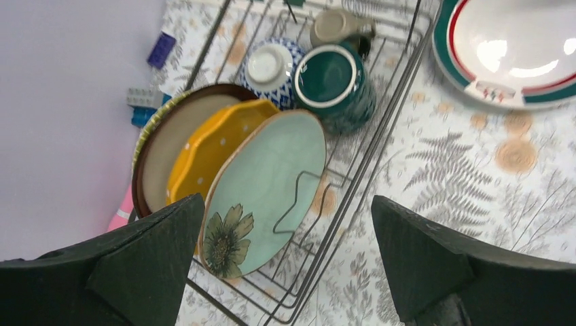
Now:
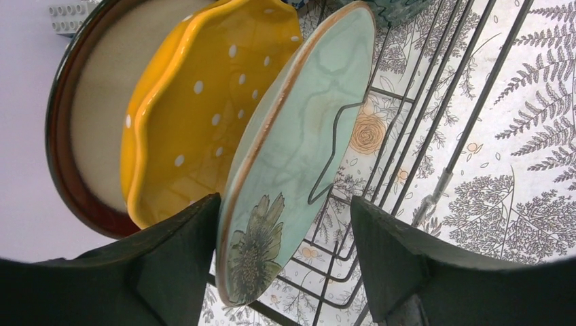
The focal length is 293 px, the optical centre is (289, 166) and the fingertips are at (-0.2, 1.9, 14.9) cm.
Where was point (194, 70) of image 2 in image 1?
[223, 132]
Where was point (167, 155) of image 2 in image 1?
[196, 175]
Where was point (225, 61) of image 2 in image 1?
[239, 132]
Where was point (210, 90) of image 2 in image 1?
[228, 145]
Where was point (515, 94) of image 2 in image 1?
[414, 186]
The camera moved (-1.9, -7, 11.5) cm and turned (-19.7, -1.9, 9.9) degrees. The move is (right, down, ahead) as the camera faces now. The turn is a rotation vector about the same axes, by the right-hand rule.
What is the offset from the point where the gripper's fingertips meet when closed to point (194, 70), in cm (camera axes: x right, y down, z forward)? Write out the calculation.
Match in image 1: (223, 132)
Lens distortion: small
With the camera's turn undone = (223, 132) rotated by (19.7, 1.9, -9.9) degrees = (213, 35)
Disparity in y = 35 - 70 = -35 px
Pixels from centre = 35 - 166 = -131 px
Depth = (focal length * move down - pixels from centre * move ahead) / disparity = (293 * (-7) - (-131) * 11.5) / (-35) = (-2051 - (-1506.5)) / (-35) = -544.5 / (-35) = 15.6 cm
Right of the camera = (x - centre x) * depth / focal length = (194 - 289) * 15.6 / 293 = -5.1 cm
Down from the camera = (y - centre y) * depth / focal length = (70 - 166) * 15.6 / 293 = -5.1 cm
From the fingertips = (right, down, depth) - fingertips = (-5.1, -5.1, 15.6) - (-0.2, 1.9, 14.9) = (-4.9, -7.0, 0.7) cm
Between the fingers? no
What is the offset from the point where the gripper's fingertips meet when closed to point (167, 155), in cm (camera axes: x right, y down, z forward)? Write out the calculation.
Match in image 1: (196, 175)
Lens distortion: small
With the camera's turn undone = (196, 175) rotated by (19.7, 1.9, -9.9) degrees = (197, 88)
Disparity in y = 88 - 155 = -67 px
Pixels from centre = 88 - 166 = -78 px
Depth = (focal length * move down - pixels from centre * move ahead) / disparity = (293 * (-7) - (-78) * 11.5) / (-67) = (-2051 - (-897)) / (-67) = -1154 / (-67) = 17.2 cm
Right of the camera = (x - centre x) * depth / focal length = (167 - 289) * 17.2 / 293 = -7.2 cm
Down from the camera = (y - centre y) * depth / focal length = (155 - 166) * 17.2 / 293 = -0.6 cm
From the fingertips = (right, down, depth) - fingertips = (-7.2, -0.6, 17.2) - (-0.2, 1.9, 14.9) = (-7.0, -2.5, 2.3) cm
Between the fingers? no
